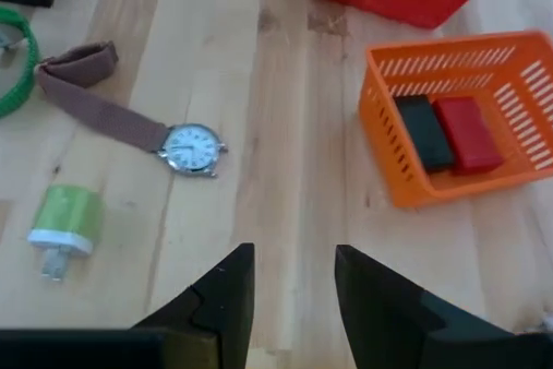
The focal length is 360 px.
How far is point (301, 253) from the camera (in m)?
0.237
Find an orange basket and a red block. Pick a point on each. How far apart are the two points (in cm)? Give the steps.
Orange basket: pixel (507, 70), depth: about 28.6 cm
Red block: pixel (478, 157), depth: about 26.0 cm
Difference in the image plane: about 8.4 cm
Depth difference = 28.6 - 26.0 = 2.6 cm
Total distance = sqrt(difference in the image plane^2 + depth difference^2) = sqrt(8.4^2 + 2.6^2) = 8.8 cm
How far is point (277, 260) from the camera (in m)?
0.233
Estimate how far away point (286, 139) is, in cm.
26.8
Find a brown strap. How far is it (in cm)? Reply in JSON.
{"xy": [71, 71], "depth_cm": 24.3}
